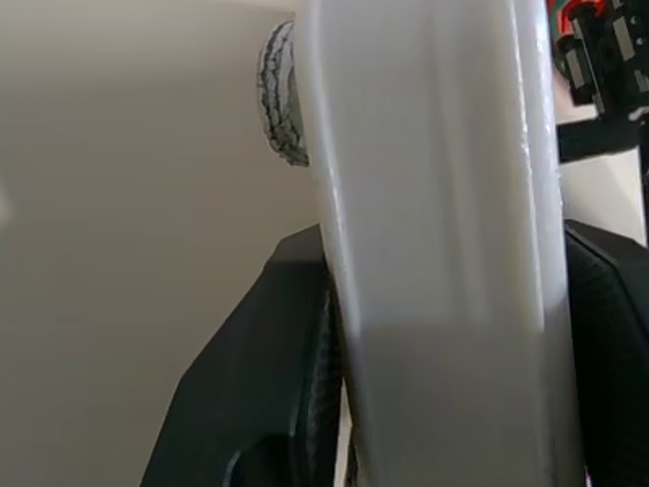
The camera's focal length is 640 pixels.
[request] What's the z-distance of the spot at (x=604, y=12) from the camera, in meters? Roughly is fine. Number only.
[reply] 0.26
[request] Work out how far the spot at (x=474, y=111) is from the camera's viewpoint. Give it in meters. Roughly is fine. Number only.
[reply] 0.07
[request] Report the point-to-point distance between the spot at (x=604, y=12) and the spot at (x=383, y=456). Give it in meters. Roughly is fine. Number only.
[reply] 0.25
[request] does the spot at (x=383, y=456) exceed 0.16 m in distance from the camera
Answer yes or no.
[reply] no
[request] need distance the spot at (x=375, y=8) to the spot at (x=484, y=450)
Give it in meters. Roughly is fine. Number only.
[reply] 0.05
